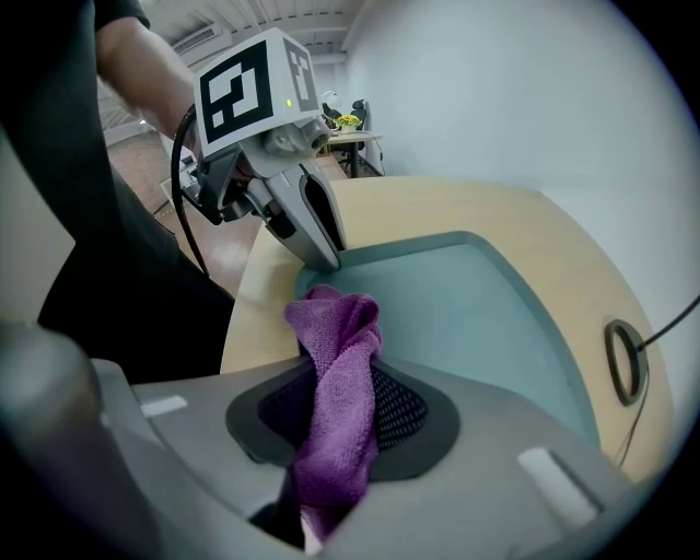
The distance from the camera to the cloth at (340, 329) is 95 millimetres.
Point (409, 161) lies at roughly 1417 millimetres from the camera.
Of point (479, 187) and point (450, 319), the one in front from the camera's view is point (450, 319).
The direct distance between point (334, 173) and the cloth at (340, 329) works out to 686 millimetres.
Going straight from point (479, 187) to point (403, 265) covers 400 millimetres.
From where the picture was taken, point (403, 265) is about 175 millimetres away.
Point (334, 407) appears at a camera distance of 75 millimetres.
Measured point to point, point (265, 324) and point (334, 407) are 102 millimetres apart.
